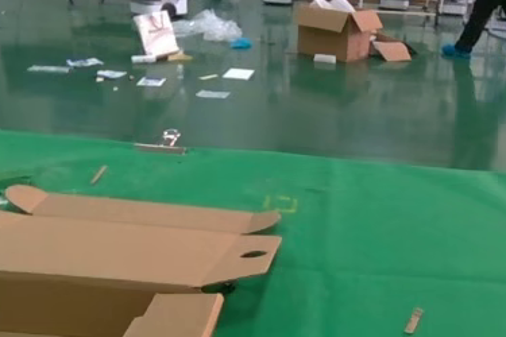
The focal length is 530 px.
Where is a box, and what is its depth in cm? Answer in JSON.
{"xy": [339, 33], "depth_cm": 410.0}
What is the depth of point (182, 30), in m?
4.784
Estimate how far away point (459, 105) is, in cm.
353.1
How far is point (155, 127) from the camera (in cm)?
287.2
